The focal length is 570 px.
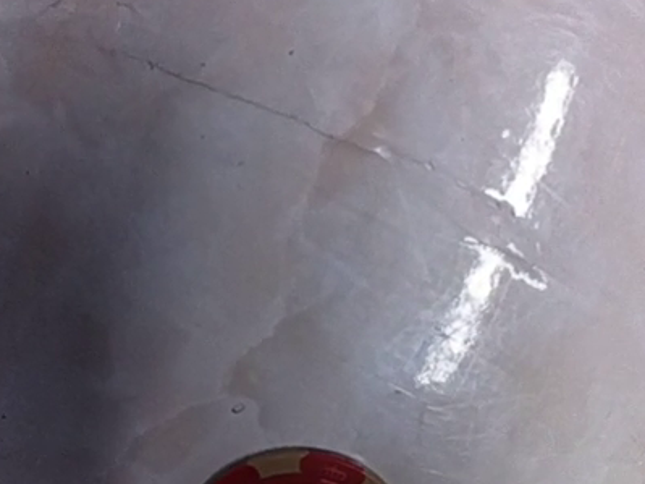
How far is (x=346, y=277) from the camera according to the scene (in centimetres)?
9.3

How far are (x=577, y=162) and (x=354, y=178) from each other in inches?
1.58

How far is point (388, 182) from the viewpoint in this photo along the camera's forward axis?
0.093m

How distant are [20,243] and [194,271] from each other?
0.106ft

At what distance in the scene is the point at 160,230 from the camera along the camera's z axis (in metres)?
0.092

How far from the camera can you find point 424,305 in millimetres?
94

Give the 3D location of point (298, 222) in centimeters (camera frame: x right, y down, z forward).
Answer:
(-0.4, -0.3, 9.2)

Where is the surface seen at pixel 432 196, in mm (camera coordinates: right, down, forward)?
(18, -7, 93)

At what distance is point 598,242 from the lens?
9.4 cm

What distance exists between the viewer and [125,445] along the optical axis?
3.65 inches

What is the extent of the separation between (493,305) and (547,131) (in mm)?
31

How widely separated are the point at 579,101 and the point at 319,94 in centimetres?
4.7

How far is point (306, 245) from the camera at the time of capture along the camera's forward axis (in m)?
0.093

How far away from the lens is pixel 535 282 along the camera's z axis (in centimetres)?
9.4

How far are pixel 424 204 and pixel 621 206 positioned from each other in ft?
0.124

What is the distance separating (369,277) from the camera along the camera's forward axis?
9.3cm

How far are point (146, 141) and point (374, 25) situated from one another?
0.043 m

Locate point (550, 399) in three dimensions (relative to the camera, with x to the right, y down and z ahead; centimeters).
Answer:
(4.1, 2.8, 9.5)
